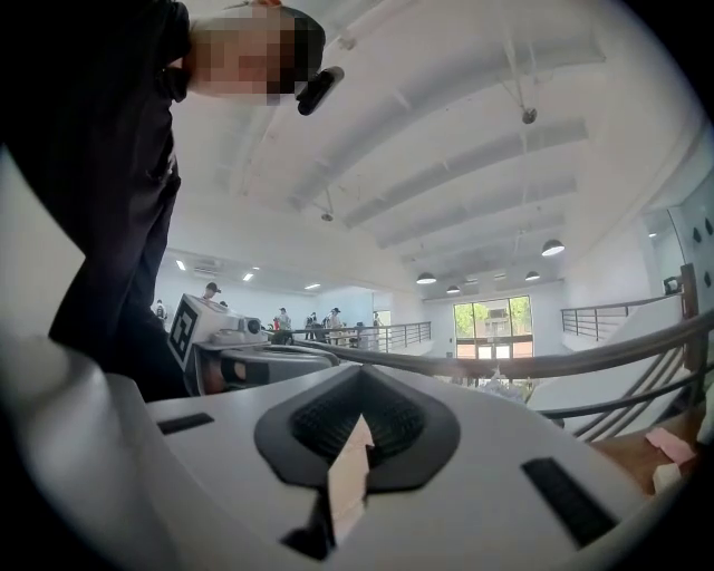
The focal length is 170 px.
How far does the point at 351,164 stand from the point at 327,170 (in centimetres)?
54.4

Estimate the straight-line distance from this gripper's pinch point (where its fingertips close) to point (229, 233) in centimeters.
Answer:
356.5

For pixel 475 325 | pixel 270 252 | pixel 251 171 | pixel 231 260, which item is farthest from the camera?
pixel 475 325

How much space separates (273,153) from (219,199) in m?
1.380

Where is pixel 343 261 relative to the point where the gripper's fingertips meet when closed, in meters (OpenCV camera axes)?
(-0.444, -0.659, 4.252)

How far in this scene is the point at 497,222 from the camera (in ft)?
11.812

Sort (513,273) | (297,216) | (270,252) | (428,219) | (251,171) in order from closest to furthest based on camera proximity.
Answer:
(251,171) < (270,252) < (297,216) < (428,219) < (513,273)

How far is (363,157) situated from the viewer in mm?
2189

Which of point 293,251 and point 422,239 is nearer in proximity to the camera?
point 293,251

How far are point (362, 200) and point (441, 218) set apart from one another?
7.007 ft

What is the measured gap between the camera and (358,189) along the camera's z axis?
10.415 feet

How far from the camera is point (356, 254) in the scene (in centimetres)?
470.3

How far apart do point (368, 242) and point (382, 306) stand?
2310 millimetres

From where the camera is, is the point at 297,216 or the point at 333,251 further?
the point at 333,251

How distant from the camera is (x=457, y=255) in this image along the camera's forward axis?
5342mm

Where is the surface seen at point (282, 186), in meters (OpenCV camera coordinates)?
(-1.522, -1.925, 2.878)

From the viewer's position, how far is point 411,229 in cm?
459.1

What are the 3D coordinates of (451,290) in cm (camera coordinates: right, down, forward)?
(353.8, 22.5, 612.1)

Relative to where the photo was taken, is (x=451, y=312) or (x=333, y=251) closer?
(x=333, y=251)

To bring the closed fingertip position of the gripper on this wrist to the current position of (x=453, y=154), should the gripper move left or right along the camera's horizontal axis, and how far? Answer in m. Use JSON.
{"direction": "right", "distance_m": 1.581}

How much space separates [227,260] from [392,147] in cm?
338.4

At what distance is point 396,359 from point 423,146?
3.032 metres

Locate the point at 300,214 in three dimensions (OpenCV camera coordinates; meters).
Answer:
(-1.374, -1.615, 3.609)

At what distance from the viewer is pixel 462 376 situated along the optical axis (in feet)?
1.964

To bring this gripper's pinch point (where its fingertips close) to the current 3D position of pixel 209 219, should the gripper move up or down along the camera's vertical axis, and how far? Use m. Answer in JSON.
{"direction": "up", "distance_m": 1.224}

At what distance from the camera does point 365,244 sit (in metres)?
4.986

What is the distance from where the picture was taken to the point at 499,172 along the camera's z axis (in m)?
2.315
